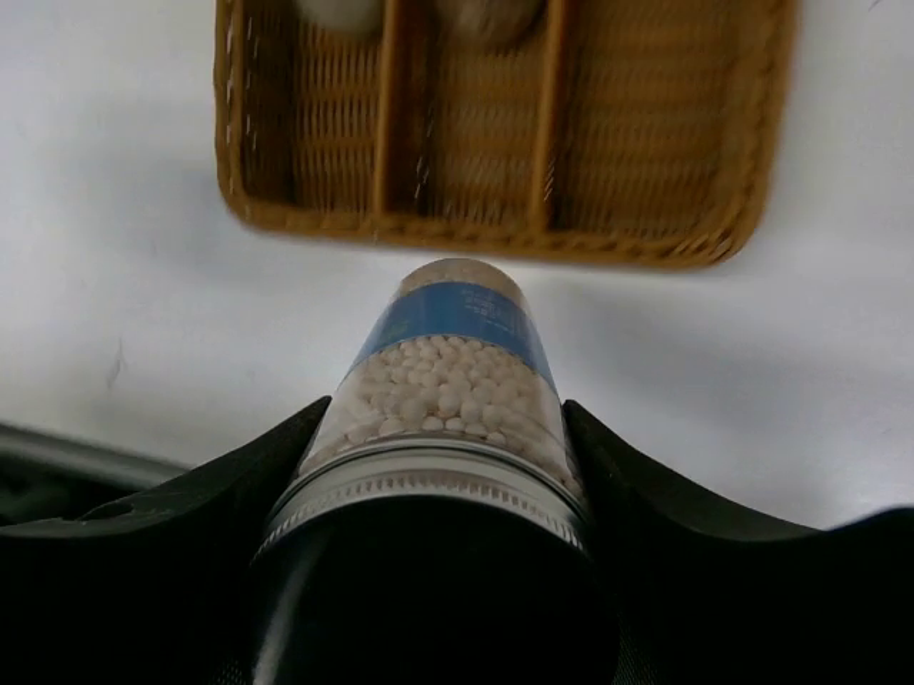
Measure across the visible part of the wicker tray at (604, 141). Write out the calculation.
True size ≈ 29.1 cm
Edges: (216, 134), (776, 134)
Size in pixels = 776 - 216 = 560 px
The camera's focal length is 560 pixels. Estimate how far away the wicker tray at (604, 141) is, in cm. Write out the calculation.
Distance from the camera = focal length · true size / size in pixels = 560 · 29.1 / 560 = 29.1 cm
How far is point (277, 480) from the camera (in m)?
0.103
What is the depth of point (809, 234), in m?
0.304
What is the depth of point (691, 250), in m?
0.262
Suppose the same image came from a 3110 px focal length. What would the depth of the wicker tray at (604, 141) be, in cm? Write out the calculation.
Distance from the camera = focal length · true size / size in pixels = 3110 · 29.1 / 560 = 161.6 cm
